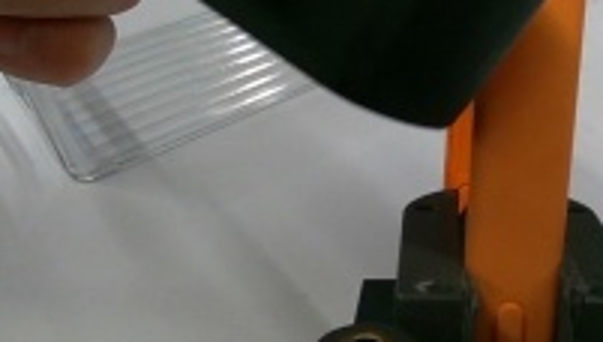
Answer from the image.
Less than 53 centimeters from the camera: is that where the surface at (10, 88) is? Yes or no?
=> Yes.
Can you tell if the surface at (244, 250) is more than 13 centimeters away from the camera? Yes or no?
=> Yes.
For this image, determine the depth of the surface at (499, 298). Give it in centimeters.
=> 6.9 centimeters.
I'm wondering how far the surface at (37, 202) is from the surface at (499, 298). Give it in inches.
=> 9.4 inches.
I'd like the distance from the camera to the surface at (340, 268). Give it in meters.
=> 0.225 meters.
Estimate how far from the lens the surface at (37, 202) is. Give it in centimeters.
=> 27.4 centimeters.
